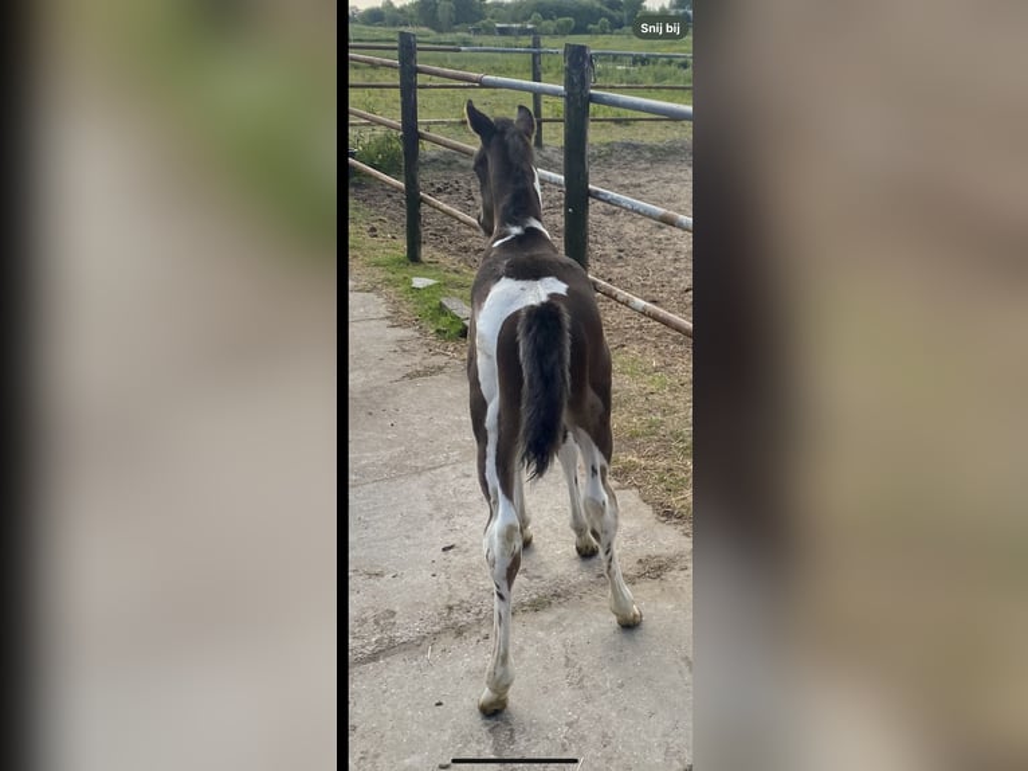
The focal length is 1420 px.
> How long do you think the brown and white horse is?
1.15 m
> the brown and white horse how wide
0.26 m
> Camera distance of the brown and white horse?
2.71 m
